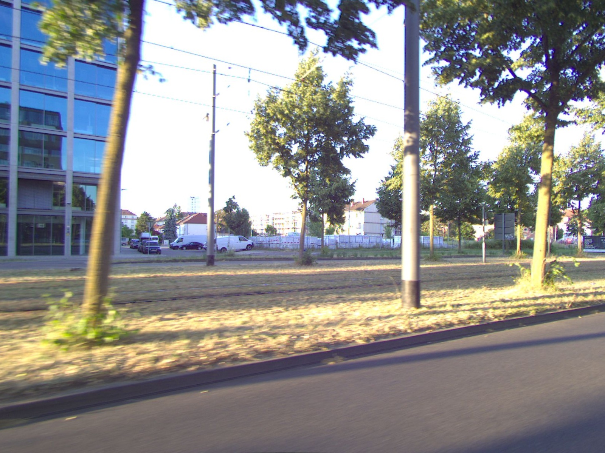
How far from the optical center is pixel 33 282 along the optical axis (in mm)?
9979

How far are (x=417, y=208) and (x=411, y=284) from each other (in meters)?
1.32

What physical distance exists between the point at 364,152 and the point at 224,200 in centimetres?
1399

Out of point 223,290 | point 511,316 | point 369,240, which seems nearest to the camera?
point 511,316

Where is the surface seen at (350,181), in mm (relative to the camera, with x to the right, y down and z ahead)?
(4258, -3886, 33291)

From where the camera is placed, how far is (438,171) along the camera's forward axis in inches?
982

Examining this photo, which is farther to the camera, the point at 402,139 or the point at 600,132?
the point at 600,132

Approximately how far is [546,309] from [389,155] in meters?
20.0

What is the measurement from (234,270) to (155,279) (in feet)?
13.8

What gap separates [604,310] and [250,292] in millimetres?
7732

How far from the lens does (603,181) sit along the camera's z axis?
41920 mm

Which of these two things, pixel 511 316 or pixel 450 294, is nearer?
pixel 511 316

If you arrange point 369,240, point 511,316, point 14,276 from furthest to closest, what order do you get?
point 369,240 → point 14,276 → point 511,316

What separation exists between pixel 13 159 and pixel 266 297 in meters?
33.6

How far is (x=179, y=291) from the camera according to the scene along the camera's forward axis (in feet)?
28.4

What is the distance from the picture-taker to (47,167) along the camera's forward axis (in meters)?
32.4

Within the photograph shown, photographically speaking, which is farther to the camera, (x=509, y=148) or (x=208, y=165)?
(x=509, y=148)

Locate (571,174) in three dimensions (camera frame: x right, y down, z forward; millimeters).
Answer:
(23475, -4378, 33526)

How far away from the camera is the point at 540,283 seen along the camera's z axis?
31.0ft

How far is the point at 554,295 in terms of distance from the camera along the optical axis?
8657mm

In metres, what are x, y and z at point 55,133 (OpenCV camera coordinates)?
(-22.35, -8.07, 32.92)

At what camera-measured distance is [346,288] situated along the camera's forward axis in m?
9.96

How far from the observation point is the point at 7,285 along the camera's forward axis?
30.2 ft
